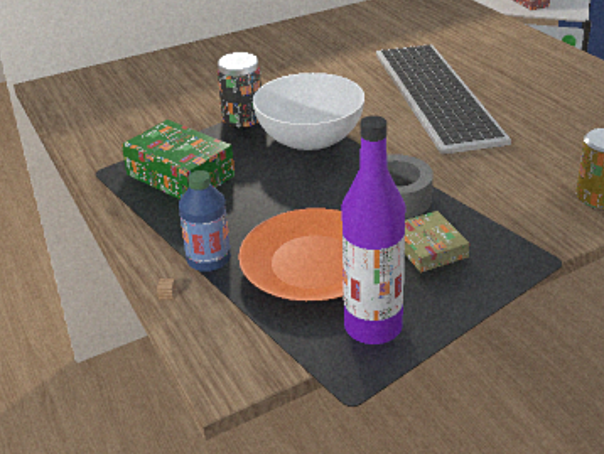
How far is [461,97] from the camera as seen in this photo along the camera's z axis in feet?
5.099

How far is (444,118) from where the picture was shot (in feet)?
4.878

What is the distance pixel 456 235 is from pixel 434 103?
0.432m

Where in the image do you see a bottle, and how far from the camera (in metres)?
[373, 243], 0.960 metres

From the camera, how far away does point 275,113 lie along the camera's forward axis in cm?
150.1

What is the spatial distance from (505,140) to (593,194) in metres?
0.220

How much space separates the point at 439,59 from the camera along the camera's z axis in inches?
66.70

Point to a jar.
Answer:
(238,88)

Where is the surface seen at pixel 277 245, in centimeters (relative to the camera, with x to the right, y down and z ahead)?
(-3.5, 2.6, 121.8)

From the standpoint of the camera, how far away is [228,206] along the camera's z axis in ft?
4.313

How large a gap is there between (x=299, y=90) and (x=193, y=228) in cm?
48.0

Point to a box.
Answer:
[434,242]

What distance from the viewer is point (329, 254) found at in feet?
3.933

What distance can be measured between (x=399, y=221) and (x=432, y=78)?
745 mm

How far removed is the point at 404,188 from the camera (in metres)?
1.249

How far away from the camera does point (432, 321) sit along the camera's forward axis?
108.2 cm

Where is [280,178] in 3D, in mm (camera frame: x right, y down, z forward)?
(-35, -83, 1376)
